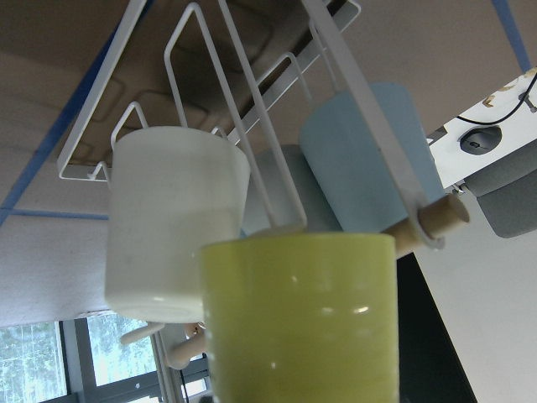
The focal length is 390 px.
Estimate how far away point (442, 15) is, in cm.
30.7
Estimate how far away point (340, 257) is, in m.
0.089
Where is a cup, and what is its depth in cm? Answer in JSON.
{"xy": [300, 306], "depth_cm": 8.6}
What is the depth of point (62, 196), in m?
0.361
